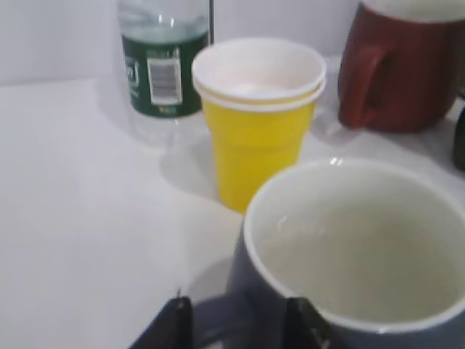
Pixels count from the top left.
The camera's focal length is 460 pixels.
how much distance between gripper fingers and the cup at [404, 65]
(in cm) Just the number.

26.0

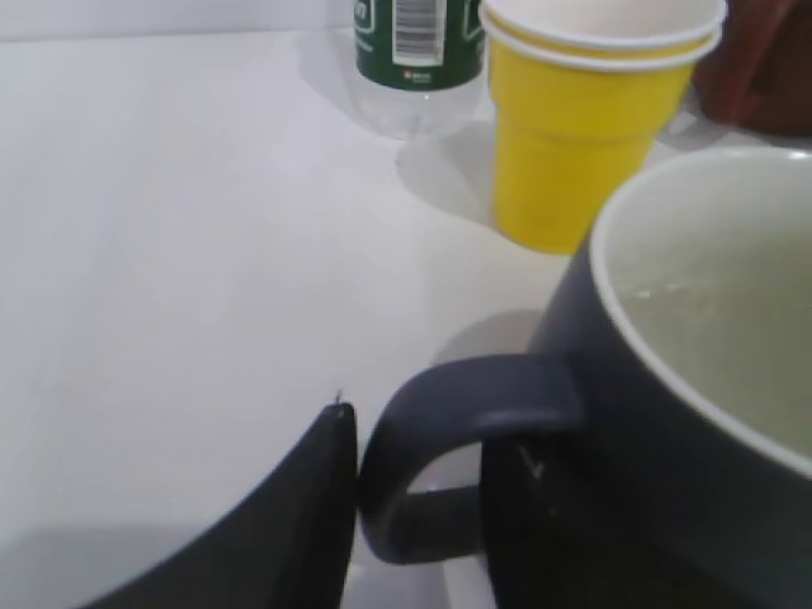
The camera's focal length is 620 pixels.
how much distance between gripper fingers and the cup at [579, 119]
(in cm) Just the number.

11.6

